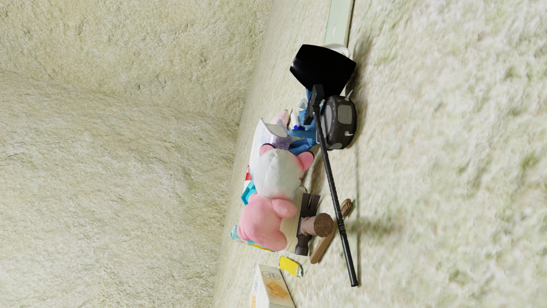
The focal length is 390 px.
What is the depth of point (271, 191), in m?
0.76
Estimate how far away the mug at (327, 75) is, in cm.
71.2
